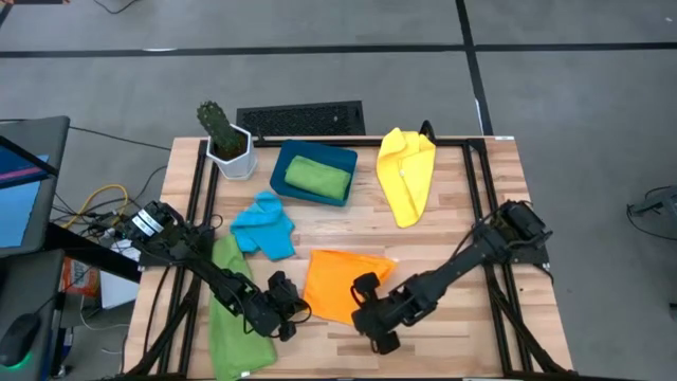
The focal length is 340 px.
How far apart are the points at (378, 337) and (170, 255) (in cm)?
44.7
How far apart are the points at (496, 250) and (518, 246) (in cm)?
5.4
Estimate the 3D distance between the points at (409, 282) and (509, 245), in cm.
20.5
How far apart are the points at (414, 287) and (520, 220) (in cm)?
24.8
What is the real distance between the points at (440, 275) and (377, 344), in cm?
25.6
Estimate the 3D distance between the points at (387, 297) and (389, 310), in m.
0.090
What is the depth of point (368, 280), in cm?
83.8
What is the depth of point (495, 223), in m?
0.650
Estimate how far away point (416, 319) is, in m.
0.689
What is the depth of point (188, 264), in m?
0.685
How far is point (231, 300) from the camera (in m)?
0.795
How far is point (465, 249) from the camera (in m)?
0.659
